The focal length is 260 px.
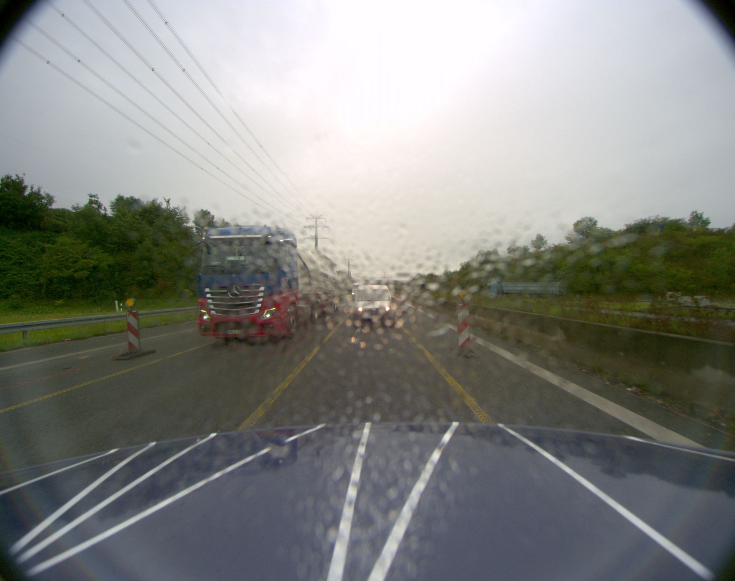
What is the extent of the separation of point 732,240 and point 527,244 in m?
36.7

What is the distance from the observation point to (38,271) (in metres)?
26.5

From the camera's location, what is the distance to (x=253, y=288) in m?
7.33

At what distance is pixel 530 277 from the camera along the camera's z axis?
187ft

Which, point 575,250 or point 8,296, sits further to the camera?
point 575,250

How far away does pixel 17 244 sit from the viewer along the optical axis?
27251 mm

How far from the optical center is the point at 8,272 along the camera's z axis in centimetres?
2510

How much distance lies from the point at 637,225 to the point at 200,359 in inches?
3794

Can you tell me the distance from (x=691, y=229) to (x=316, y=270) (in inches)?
3305

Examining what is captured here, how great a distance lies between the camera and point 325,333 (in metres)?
10.2

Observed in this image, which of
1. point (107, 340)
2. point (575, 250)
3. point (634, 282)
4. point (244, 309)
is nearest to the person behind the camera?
point (244, 309)

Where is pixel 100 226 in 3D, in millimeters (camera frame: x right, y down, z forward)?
(-31779, -7885, 30559)

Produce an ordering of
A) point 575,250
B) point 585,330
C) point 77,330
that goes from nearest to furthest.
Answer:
point 585,330 < point 77,330 < point 575,250

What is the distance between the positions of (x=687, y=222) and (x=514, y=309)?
8747cm

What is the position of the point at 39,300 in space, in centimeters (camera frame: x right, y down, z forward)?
(-3187, 65, 2496)

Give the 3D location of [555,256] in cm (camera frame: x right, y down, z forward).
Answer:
(3948, -780, 5455)

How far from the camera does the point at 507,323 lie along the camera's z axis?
797 cm

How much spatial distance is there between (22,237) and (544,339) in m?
48.3

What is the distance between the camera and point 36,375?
5.68m

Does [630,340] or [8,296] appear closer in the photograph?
[630,340]

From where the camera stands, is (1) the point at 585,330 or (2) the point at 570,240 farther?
(2) the point at 570,240

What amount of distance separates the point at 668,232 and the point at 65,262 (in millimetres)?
96096

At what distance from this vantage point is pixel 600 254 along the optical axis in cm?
5549
